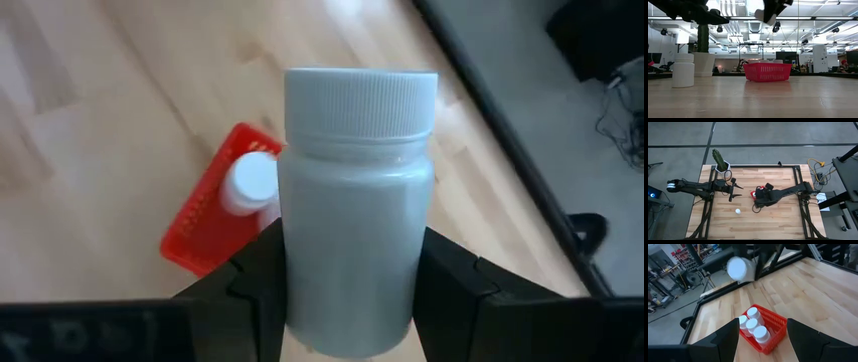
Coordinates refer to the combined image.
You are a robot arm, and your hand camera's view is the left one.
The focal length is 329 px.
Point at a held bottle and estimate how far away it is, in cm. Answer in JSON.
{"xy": [358, 210], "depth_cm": 6.7}
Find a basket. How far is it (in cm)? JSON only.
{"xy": [206, 226], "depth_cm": 24.1}
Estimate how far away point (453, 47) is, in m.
0.437
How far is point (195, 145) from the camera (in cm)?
29.1
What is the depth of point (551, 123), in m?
1.976
